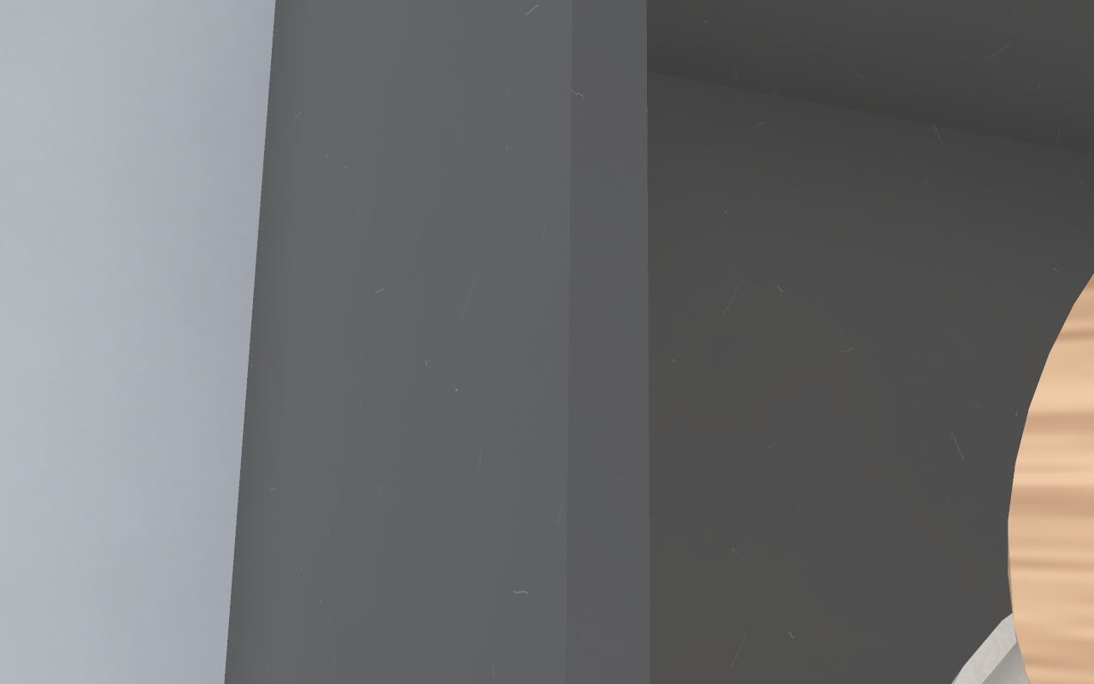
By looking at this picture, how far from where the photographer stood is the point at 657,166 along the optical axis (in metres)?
0.448

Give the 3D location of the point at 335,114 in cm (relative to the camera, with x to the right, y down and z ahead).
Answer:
(-3.0, -3.2, 36.6)

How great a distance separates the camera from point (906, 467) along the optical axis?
17.16 inches

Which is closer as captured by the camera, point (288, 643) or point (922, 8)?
point (288, 643)

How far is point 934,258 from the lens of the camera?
45.7 cm

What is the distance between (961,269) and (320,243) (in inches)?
5.63

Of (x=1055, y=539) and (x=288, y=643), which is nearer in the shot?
(x=1055, y=539)

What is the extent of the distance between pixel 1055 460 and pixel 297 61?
17.7 centimetres

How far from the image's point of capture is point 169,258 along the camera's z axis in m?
0.414

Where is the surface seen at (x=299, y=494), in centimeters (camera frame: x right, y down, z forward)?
(-3.4, 2.1, 34.8)

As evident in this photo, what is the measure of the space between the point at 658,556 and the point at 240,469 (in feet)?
0.226

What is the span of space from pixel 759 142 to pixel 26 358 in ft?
0.452

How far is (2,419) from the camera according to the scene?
393 millimetres

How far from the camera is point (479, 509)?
0.252m

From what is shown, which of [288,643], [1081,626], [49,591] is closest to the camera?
[1081,626]

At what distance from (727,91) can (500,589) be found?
0.234 metres

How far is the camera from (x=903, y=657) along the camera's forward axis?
0.419m

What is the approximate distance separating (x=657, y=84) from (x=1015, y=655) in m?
0.167

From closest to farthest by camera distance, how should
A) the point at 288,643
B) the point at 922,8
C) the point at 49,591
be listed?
the point at 288,643
the point at 49,591
the point at 922,8

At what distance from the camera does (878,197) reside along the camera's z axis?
459mm

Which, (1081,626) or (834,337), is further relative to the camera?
(834,337)

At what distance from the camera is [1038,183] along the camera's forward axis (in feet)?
1.548

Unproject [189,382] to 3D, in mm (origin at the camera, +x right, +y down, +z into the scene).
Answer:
(-57, 6, 405)
